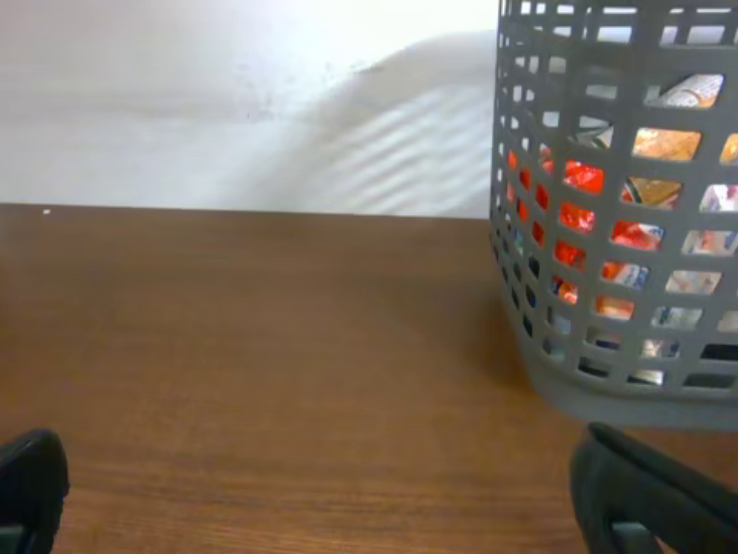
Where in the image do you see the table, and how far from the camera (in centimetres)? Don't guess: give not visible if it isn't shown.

(329, 516), 27.0 centimetres

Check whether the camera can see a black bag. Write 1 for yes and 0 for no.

0

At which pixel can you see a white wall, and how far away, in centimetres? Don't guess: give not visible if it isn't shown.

(223, 108), 57.4 centimetres

